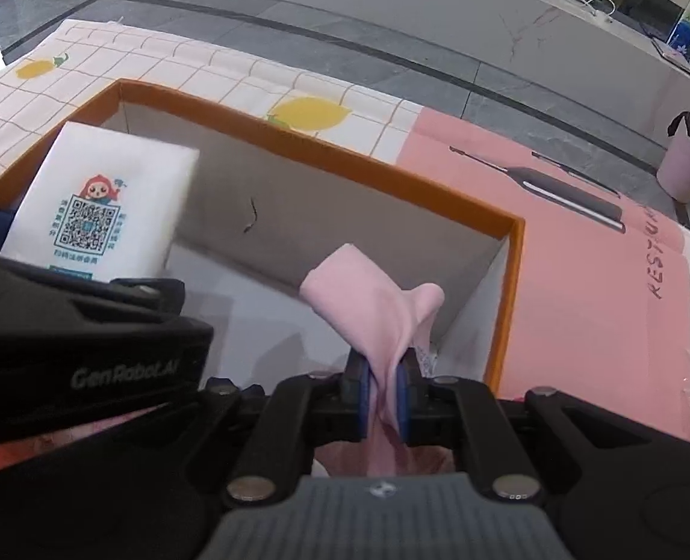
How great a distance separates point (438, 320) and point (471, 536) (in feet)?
0.62

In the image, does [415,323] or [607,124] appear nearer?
[415,323]

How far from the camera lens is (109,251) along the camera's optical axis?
15.2 centimetres

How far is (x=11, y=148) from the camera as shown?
300 mm

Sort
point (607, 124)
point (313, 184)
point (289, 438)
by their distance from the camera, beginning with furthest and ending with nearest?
point (607, 124), point (313, 184), point (289, 438)

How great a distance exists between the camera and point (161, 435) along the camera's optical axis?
0.08 m

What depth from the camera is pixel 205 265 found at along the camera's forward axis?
0.27 m

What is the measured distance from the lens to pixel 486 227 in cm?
18.1

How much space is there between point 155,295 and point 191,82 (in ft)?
1.08

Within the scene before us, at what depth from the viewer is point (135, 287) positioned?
0.12 m

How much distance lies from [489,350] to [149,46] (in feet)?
1.49

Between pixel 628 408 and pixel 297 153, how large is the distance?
259 mm

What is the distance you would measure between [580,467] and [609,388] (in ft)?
0.79

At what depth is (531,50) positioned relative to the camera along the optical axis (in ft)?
4.07

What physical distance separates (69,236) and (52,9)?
1.90 metres

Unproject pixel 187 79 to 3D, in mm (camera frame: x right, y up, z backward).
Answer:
(-152, 184, -376)

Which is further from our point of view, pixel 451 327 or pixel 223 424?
pixel 451 327

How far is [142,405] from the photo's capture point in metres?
0.09

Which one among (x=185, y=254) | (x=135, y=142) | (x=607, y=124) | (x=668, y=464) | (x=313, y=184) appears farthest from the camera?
(x=607, y=124)

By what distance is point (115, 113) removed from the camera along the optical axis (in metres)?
0.20

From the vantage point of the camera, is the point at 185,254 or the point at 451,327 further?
the point at 185,254

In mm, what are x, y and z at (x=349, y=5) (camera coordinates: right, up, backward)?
(-2, 940, -1347)

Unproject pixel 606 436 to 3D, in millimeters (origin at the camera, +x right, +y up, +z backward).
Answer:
(50, -32, -74)
